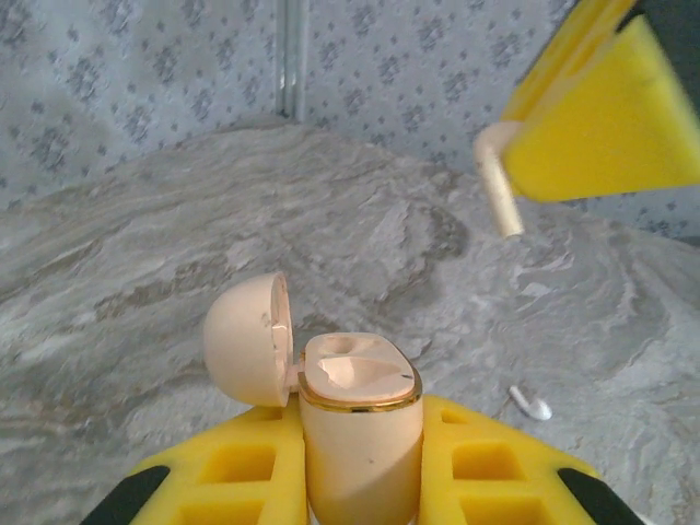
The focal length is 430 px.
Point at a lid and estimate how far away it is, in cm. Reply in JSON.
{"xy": [248, 347], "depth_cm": 6.5}
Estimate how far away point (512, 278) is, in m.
0.437
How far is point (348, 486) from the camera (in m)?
0.062
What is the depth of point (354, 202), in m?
0.521
